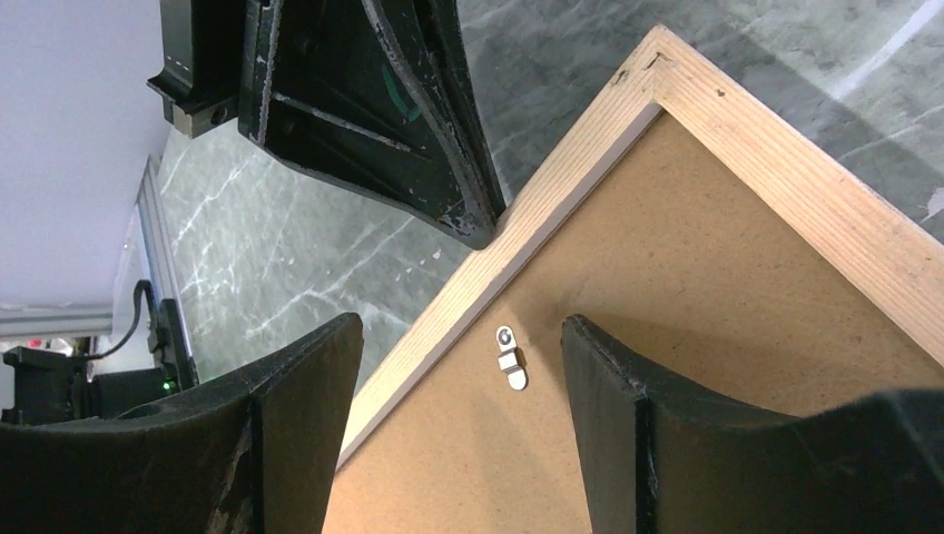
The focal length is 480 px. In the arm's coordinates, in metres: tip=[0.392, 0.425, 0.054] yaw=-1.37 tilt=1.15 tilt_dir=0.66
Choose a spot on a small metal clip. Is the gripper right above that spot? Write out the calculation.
Small metal clip: at (509, 364)
Going straight down, the gripper lands at: (521, 323)
Offset right in the picture ≈ -0.005 m
Offset up in the picture ≈ -0.014 m
Picture right, in the arm's axes = (cos(yaw), sin(yaw)) = (cos(-1.37), sin(-1.37)) = (0.199, -0.980)
Picture up, in the arm's axes = (-sin(yaw), cos(yaw)) = (0.980, 0.199)
Move = offset right · picture right + offset up · picture up = -0.005 · (0.199, -0.980) + (-0.014) · (0.980, 0.199) = (-0.015, 0.002) m
New position = tip + move = (0.392, 0.425) + (-0.015, 0.002) = (0.377, 0.427) m
Distance to move = √((-0.015)² + 0.002²) = 0.015 m
Lined up (within 0.02 m)? 0.015 < 0.02, so yes
